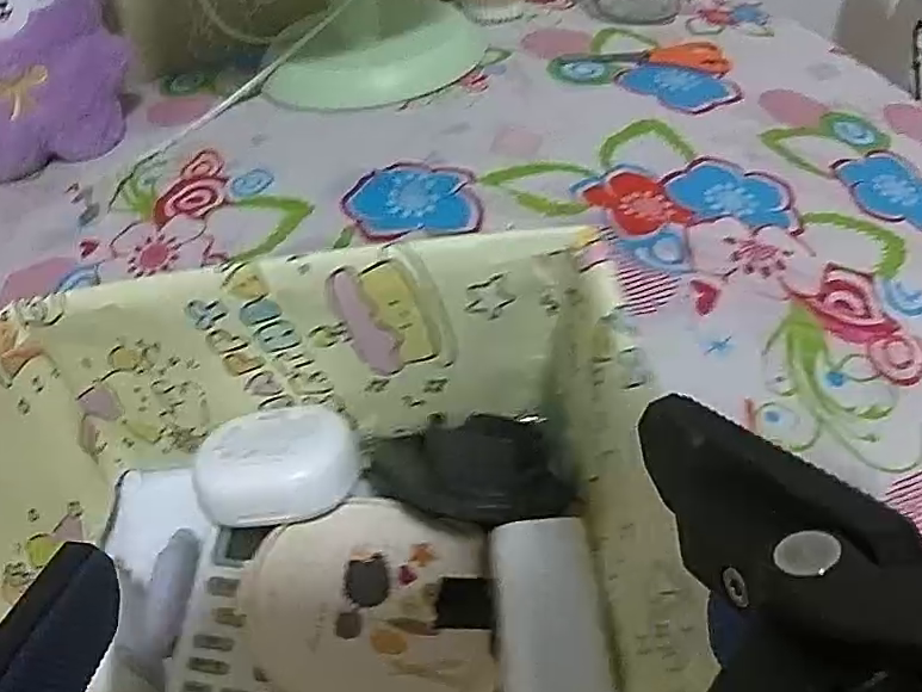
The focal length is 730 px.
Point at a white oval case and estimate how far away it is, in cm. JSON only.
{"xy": [276, 464], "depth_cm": 21.3}
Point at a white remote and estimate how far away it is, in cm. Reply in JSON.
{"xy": [221, 691], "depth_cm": 19.1}
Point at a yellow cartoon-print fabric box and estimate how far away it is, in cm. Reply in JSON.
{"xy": [282, 333], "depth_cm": 22.4}
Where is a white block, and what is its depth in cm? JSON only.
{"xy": [556, 632], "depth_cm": 17.0}
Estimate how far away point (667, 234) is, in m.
0.339
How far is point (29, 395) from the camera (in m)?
0.219
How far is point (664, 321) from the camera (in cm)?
30.8
